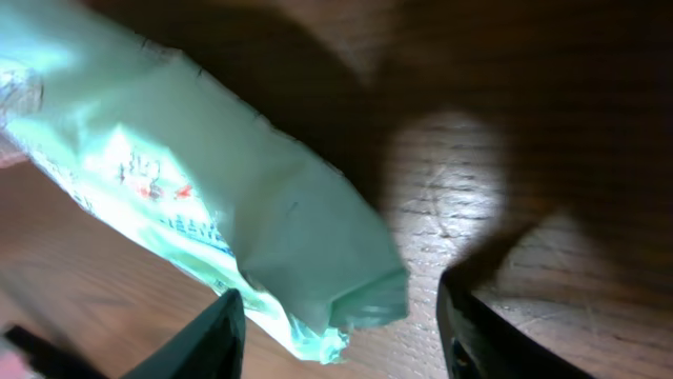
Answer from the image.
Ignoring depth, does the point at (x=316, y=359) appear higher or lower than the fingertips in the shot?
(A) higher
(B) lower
B
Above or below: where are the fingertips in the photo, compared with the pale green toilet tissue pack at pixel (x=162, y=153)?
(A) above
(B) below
B
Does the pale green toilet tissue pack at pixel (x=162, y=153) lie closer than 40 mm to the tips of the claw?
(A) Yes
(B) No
B
